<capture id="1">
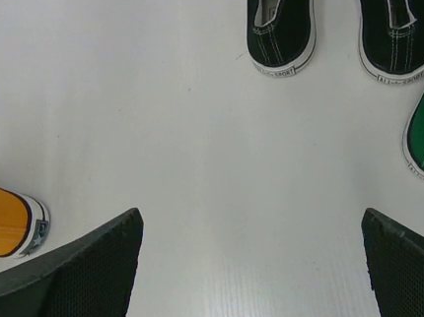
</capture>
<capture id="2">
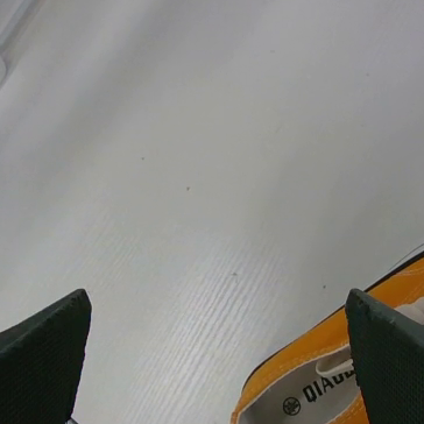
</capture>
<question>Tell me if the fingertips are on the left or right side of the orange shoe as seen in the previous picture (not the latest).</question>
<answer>right</answer>
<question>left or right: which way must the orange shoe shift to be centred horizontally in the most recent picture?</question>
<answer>left</answer>
